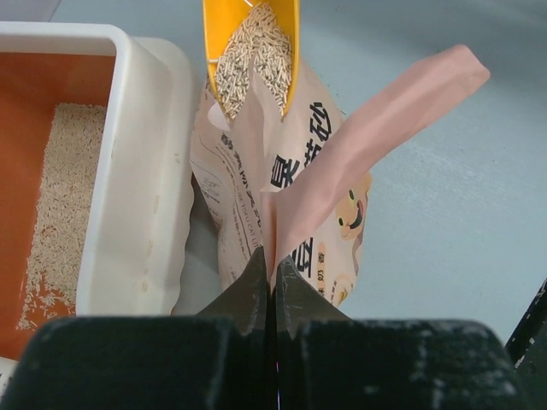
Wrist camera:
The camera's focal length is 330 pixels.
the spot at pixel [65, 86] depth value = 15.6in
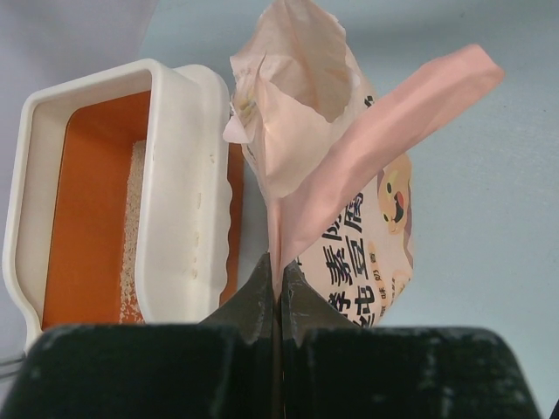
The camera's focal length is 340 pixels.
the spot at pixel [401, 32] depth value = 15.4in
